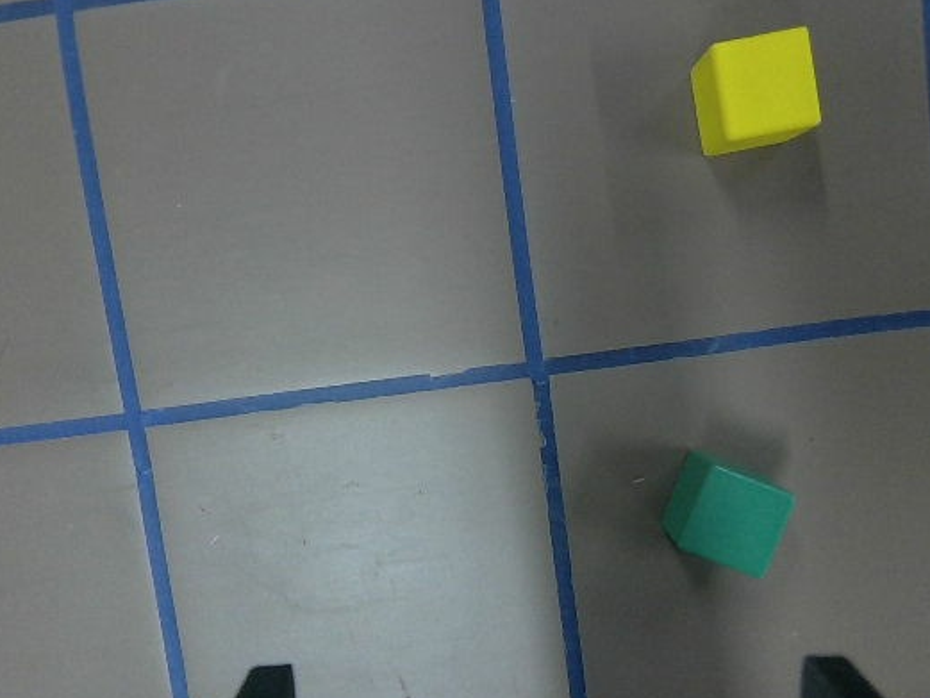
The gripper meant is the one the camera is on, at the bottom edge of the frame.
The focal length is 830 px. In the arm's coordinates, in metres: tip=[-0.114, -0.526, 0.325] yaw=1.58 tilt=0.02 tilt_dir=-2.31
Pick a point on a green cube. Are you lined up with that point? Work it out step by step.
Green cube: at (725, 516)
Going straight down, the gripper lands at: (506, 426)
Gap right in the image ≈ 0.119 m
Gap up in the image ≈ -0.044 m
Image right, in the arm's axes = (cos(yaw), sin(yaw)) = (cos(1.58), sin(1.58)) = (-0.009, 1.000)
Image up, in the arm's axes = (-sin(yaw), cos(yaw)) = (-1.000, -0.009)
Move = gap right * image right + gap up * image up = 0.119 * (-0.009, 1.000) + (-0.044) * (-1.000, -0.009) = (0.043, 0.119) m
Goal = tip + move = (-0.114, -0.526) + (0.043, 0.119) = (-0.071, -0.407) m
Distance to move = sqrt(0.043^2 + 0.119^2) = 0.127 m
Lined up (within 0.02 m)? 0.127 >= 0.02, so no
